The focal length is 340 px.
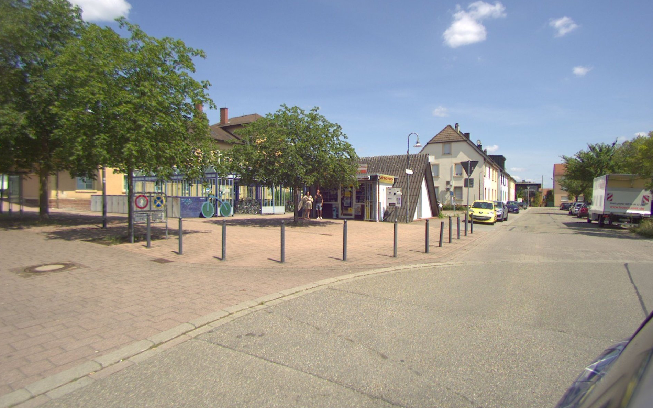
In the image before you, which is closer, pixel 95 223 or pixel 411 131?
pixel 95 223

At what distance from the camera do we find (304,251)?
340 inches

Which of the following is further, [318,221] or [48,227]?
[318,221]

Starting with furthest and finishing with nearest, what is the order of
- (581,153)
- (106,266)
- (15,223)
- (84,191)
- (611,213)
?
(581,153)
(84,191)
(611,213)
(15,223)
(106,266)

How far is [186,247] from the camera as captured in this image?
9079 millimetres

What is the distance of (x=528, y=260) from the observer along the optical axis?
818 centimetres

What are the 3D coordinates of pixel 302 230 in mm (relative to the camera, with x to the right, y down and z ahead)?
(-1026, 1084, 14599)

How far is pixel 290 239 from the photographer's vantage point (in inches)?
438

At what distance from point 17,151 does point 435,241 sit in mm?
16663

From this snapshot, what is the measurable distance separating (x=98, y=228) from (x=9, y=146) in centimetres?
531

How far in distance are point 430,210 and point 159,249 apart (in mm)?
18797

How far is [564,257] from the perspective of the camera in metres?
8.70

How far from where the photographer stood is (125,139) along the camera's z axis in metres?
9.74

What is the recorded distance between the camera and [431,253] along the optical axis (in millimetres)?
8917

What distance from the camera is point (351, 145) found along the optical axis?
16.6 meters

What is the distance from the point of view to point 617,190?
816 inches

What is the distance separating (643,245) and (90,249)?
16670mm

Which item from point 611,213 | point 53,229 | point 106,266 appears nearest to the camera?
point 106,266

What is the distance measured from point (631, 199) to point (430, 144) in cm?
2805

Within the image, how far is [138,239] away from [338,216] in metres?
13.2

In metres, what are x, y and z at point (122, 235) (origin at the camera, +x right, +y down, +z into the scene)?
(-6.64, 0.99, 11.04)

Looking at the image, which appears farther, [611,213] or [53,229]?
[611,213]

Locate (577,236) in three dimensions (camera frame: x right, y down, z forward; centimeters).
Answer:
(1025, 126, 1411)
